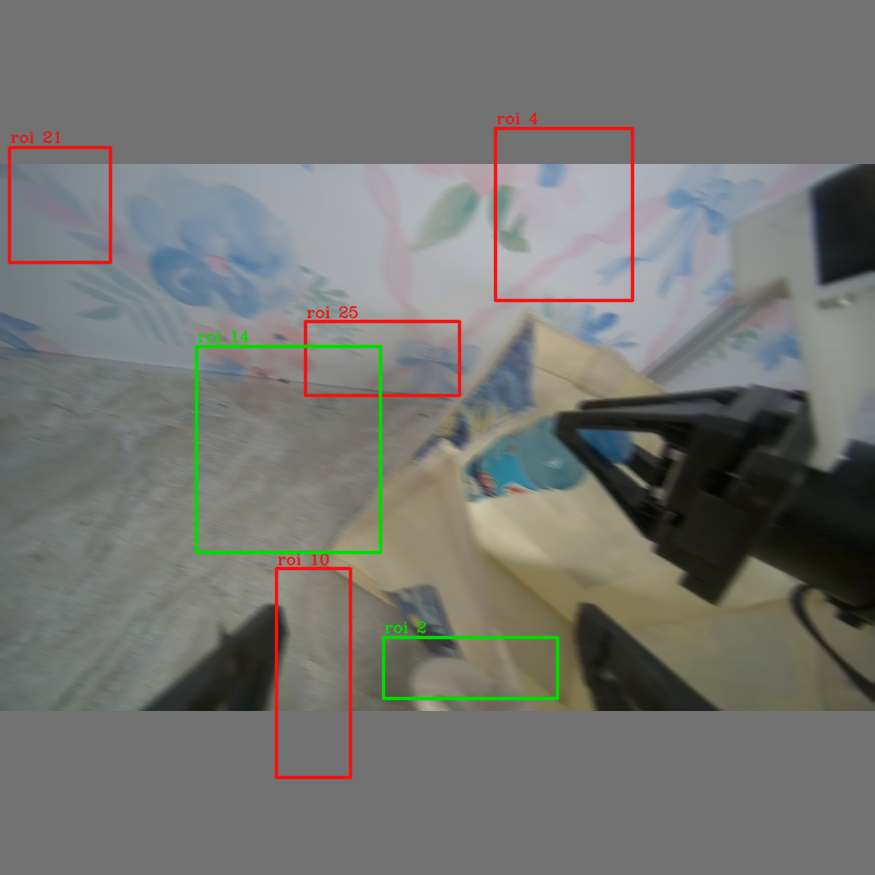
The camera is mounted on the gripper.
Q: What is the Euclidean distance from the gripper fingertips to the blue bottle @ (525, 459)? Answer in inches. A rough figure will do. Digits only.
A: 6
